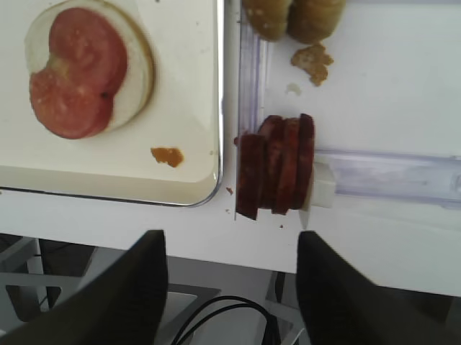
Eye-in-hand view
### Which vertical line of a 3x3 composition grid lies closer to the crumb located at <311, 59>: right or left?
right

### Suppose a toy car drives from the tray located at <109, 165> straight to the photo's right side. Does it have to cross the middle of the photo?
yes

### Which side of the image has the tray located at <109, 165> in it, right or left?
left

